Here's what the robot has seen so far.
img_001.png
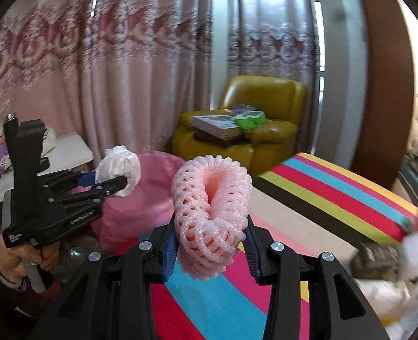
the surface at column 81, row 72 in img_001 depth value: 66.6 centimetres.
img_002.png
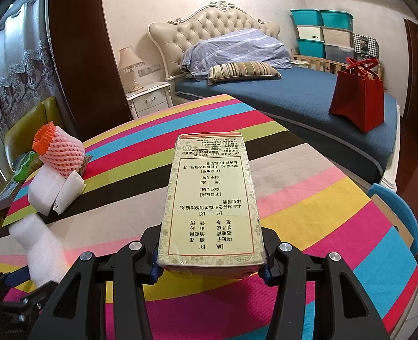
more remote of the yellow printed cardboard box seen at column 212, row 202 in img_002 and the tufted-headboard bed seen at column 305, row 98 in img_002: The tufted-headboard bed.
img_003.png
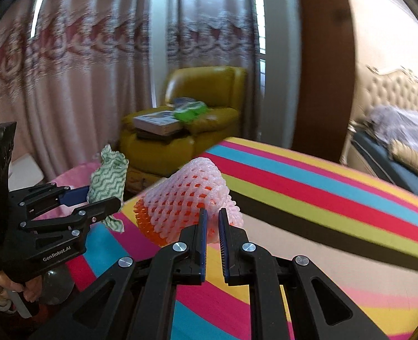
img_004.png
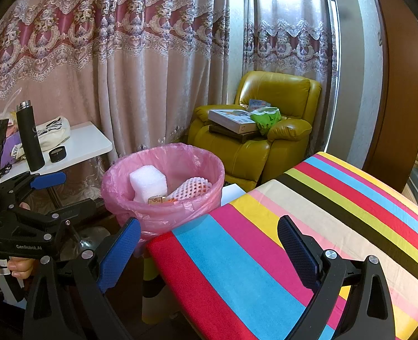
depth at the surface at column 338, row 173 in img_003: 37.0 centimetres.
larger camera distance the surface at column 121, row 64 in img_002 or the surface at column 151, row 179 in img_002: The surface at column 121, row 64 in img_002.
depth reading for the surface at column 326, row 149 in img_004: 139.4 centimetres.
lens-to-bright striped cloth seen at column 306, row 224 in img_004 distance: 24.1 centimetres.
